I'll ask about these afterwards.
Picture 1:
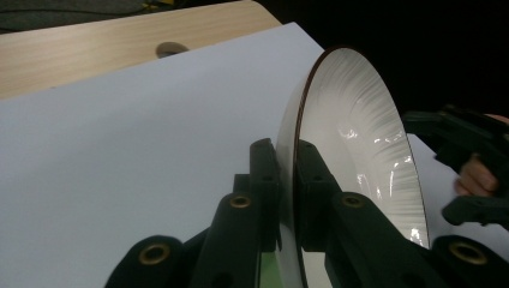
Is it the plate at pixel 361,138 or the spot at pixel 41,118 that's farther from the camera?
The spot at pixel 41,118 lies farther out.
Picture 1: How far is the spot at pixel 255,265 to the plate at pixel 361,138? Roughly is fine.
About 7 in apart.
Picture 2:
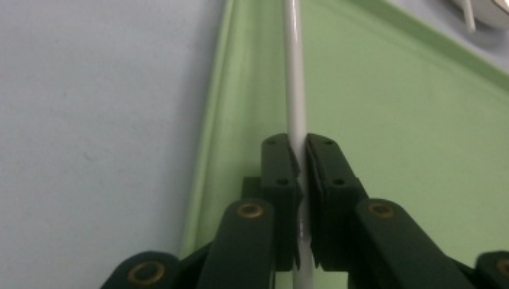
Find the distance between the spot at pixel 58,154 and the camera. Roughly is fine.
Around 4 in.
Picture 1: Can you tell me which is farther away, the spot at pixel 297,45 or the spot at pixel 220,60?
That's the spot at pixel 297,45.
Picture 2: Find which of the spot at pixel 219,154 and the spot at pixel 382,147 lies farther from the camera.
The spot at pixel 382,147, by depth.
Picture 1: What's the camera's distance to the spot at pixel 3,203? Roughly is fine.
Roughly 7 in from the viewpoint.
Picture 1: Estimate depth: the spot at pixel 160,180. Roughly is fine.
9 in, roughly.
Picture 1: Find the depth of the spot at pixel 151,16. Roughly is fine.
Approximately 15 in.
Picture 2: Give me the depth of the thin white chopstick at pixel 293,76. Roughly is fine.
5 in, roughly.
